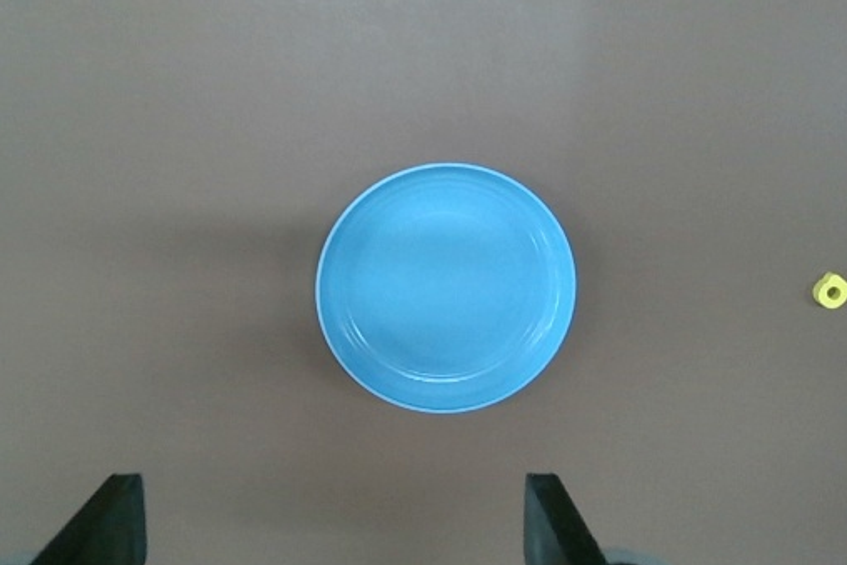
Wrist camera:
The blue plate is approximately 20 cm in width.
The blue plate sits 51 cm from the camera.
